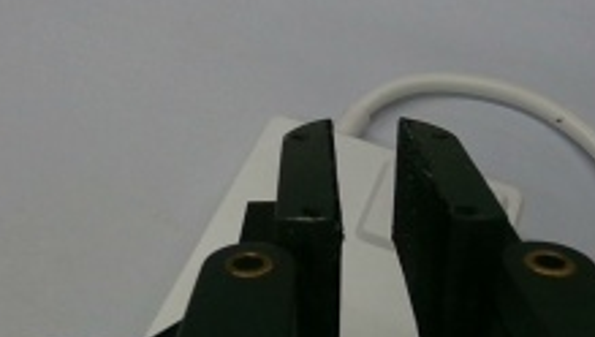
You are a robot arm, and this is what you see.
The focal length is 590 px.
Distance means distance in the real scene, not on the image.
Tell me how far it is between point 305,112 and point 354,82.
=> Roughly 0.024 m in a straight line.
How far is it from point 536,191 over to point 96,153?
=> Roughly 0.163 m in a straight line.
nearer the camera? point 376,313 or point 354,82
=> Point 376,313, by the look of it.
